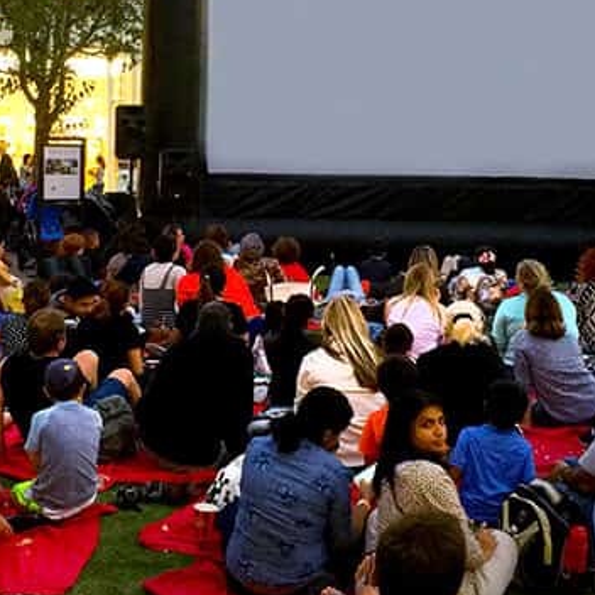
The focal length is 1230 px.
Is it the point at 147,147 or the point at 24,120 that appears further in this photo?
the point at 24,120

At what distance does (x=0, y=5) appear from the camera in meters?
21.6

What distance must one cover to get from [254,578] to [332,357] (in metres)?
1.82

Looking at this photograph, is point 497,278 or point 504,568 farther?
point 497,278

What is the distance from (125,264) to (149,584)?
5.92 meters

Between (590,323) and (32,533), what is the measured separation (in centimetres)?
569

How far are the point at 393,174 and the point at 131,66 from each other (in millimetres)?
11189

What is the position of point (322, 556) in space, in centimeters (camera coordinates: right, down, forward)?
(9, 101, 494)

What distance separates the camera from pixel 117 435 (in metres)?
7.05

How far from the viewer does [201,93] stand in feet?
48.0

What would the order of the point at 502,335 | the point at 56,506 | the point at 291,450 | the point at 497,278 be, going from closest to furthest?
the point at 291,450 → the point at 56,506 → the point at 502,335 → the point at 497,278

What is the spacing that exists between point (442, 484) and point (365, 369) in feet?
7.49

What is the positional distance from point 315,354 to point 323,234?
27.4ft

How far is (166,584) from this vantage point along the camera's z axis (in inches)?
208

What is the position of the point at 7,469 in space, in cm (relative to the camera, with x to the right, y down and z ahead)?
(-161, 95, 685)

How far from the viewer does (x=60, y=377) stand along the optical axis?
5.86 metres

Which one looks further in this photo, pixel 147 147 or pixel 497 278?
pixel 147 147

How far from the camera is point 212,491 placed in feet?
19.2

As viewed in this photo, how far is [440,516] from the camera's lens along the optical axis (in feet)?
8.39

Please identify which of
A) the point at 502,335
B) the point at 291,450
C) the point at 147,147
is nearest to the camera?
the point at 291,450

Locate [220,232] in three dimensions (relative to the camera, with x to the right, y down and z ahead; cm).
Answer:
(-70, -59, 1122)

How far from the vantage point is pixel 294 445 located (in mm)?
4835

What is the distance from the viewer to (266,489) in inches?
192
